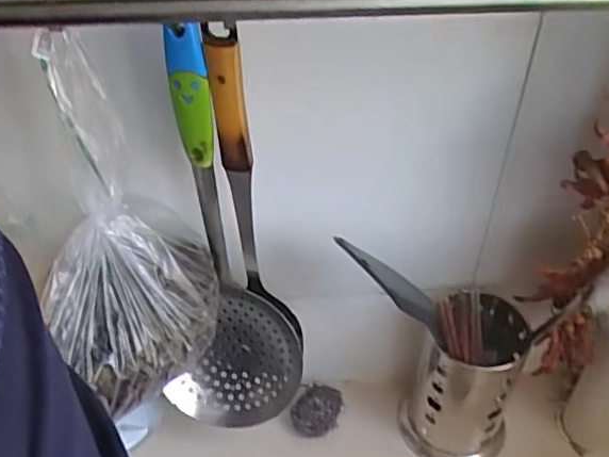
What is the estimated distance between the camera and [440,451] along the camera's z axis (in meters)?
0.674

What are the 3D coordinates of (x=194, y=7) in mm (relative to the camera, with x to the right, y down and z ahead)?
(-59, -118, 338)

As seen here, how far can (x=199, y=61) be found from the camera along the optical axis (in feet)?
1.359

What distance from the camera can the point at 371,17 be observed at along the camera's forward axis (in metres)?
0.327

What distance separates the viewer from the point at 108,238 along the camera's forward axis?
17.94 inches

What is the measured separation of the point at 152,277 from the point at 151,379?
75 millimetres

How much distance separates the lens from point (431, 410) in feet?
2.106

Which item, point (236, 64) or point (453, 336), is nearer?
point (236, 64)

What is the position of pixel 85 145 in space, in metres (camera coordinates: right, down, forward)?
(-0.147, -0.056, 0.426)

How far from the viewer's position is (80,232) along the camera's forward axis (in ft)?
1.449

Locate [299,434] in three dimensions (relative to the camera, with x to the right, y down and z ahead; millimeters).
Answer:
(-5, 224, 689)

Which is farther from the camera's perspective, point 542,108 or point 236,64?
point 542,108

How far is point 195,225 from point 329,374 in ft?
0.989

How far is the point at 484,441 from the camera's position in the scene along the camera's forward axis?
0.652 metres

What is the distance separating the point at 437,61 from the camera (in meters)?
0.404

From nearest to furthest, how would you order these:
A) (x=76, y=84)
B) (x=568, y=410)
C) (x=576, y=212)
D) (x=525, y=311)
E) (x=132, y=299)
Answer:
(x=76, y=84) → (x=132, y=299) → (x=576, y=212) → (x=525, y=311) → (x=568, y=410)

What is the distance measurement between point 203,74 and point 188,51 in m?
0.019

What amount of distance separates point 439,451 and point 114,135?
47.5 centimetres

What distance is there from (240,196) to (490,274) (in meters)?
0.291

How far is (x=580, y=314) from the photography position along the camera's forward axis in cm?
56.4

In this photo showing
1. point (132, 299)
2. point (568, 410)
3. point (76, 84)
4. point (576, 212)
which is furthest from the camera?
point (568, 410)

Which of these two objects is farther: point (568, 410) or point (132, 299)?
point (568, 410)

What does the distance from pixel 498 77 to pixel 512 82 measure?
19 mm
